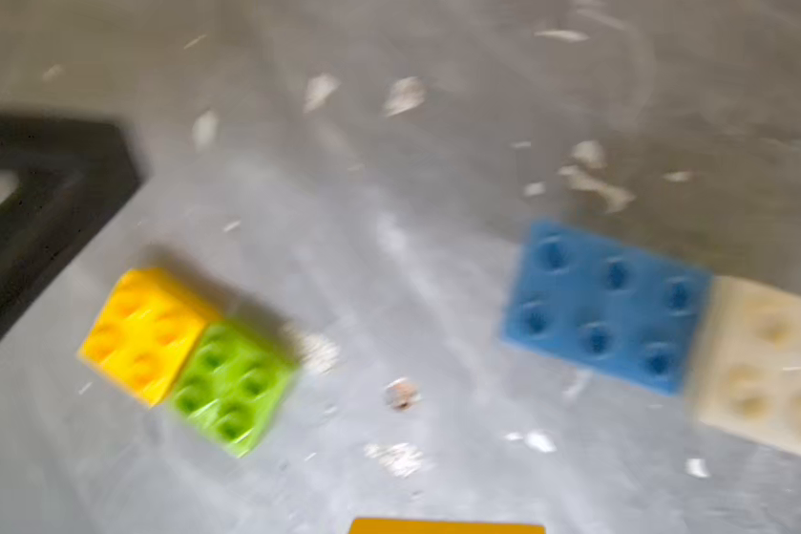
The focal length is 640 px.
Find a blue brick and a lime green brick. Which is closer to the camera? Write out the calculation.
Blue brick: pixel (609, 305), depth ≈ 16.8 cm
Lime green brick: pixel (233, 380), depth ≈ 21.6 cm
Compare the depths: 16.8 < 21.6
Closer to the camera: blue brick
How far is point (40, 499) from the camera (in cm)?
24.5
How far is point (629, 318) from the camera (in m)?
0.168
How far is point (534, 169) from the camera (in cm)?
22.3
